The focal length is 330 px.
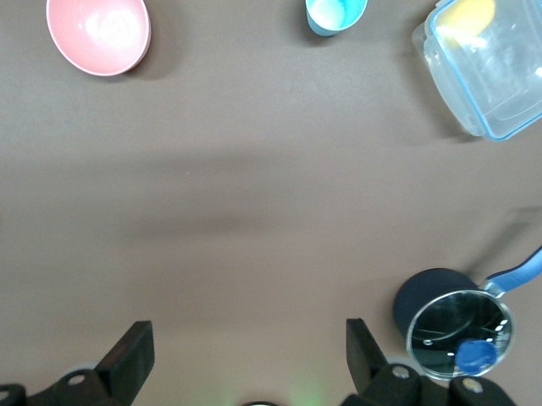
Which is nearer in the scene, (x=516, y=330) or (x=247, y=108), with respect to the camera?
(x=247, y=108)

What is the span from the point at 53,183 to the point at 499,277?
2.458 feet

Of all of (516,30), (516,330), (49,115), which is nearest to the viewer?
(516,30)

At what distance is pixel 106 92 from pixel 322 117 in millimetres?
344

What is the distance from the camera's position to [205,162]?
0.542 m

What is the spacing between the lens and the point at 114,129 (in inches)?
20.84

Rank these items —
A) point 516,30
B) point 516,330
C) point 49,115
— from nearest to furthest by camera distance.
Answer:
point 516,30 → point 49,115 → point 516,330

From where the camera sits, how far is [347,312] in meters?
0.614

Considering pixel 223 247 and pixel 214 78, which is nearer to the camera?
pixel 214 78

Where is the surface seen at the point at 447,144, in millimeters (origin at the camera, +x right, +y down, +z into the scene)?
(285, -98, 531)

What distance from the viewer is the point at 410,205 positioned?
1.832ft

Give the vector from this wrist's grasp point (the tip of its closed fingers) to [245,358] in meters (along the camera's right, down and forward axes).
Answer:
(-0.044, 0.244, 0.479)

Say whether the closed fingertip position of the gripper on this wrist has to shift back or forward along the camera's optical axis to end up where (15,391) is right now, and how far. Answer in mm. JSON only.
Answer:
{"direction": "back", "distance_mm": 67}

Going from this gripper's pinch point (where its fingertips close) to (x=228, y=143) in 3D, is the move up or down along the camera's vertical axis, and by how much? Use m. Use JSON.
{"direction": "up", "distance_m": 0.159}

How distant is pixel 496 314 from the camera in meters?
0.546

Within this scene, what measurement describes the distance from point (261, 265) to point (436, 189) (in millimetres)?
329

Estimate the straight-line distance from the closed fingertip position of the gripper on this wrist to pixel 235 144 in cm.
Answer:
40.5

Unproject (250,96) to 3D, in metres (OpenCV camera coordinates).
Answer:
(-0.036, -0.169, 0.515)

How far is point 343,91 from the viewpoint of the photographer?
51.2 centimetres

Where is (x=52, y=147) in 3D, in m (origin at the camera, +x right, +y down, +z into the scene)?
(-0.364, -0.094, 0.537)

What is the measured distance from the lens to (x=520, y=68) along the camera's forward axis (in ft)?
1.524

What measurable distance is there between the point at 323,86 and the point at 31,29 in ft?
1.478

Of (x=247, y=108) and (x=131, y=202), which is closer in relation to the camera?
(x=247, y=108)

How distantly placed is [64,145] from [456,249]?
69.5 centimetres

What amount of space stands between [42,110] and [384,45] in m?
0.549

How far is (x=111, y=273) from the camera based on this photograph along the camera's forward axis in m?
0.597

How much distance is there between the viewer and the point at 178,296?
608 mm
